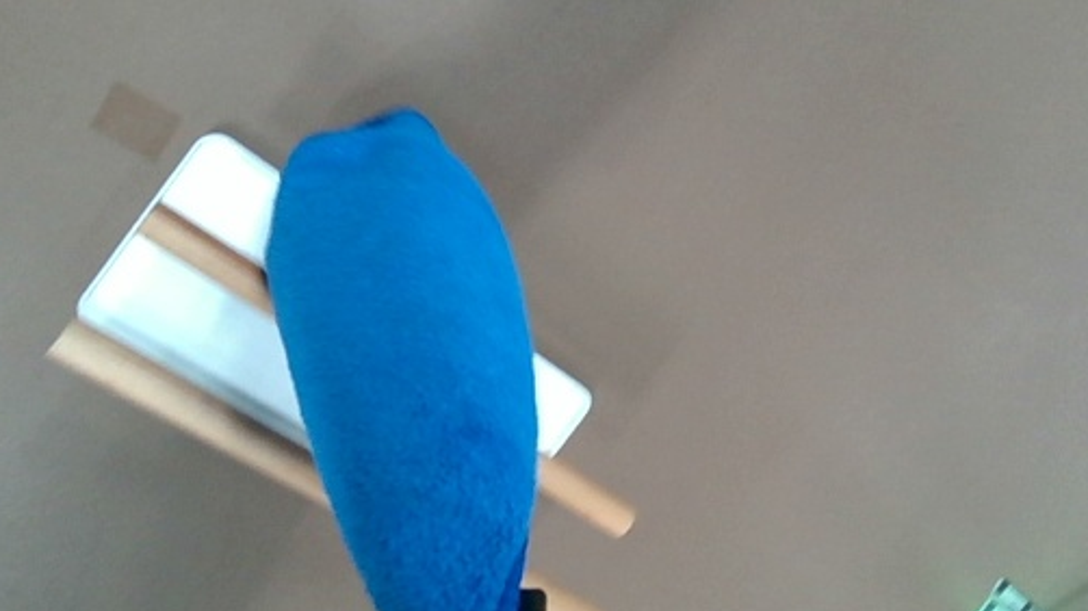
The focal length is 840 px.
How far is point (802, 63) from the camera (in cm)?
46.1
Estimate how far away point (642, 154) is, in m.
0.445
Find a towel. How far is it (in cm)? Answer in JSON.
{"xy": [397, 289], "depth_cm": 17.0}
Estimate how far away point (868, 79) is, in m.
0.477
